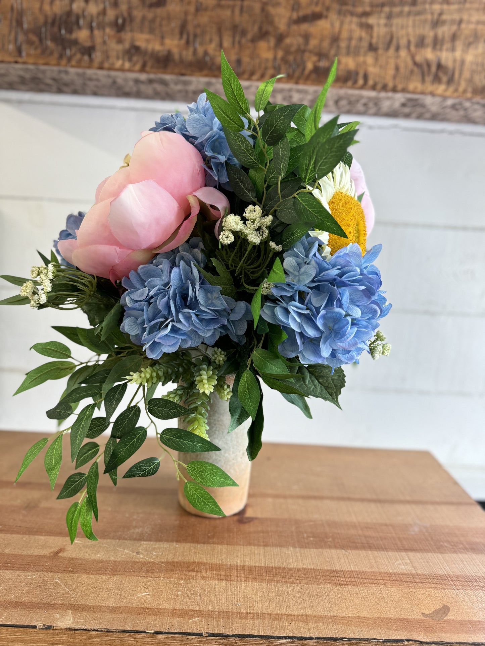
how long the pink peony @ (144,208) in real life
Measure in mm. No need to be exact.
Answer:
172
Can I get the width of the speckled stoneware vase? Measure in mm. No need to be exact.
Answer:
93
I'm curious how wide the light blue hydrangea @ (179,305) is. Measure in mm. No need to be exact.
Answer:
135
For the blue hydrangea bloom @ (327,303), is its width over 70 millimeters? Return a boolean.
Answer:
True
Depth comparison between the speckled stoneware vase and the pink peony @ (144,208): which is farther?
Answer:
speckled stoneware vase
How far does the green leaf @ (319,104) extend at its longest? Measure in mm. No need to be exact.
Answer:
80
